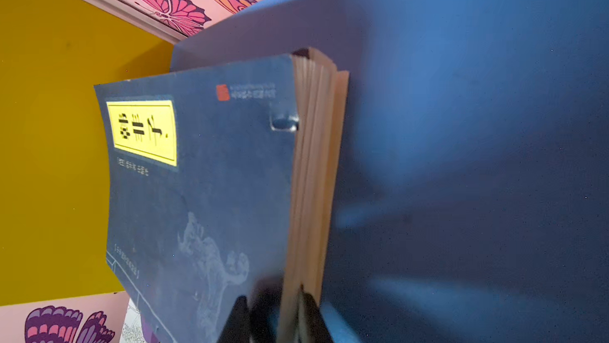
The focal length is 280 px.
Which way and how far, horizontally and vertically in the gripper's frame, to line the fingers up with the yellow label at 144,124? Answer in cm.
7.1 cm to the left and 2.7 cm up.
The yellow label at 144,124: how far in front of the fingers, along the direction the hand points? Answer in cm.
9.0 cm.
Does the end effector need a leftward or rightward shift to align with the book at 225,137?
Left.
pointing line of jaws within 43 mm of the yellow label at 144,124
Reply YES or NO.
NO.
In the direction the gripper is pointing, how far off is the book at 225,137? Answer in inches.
1.5 in.
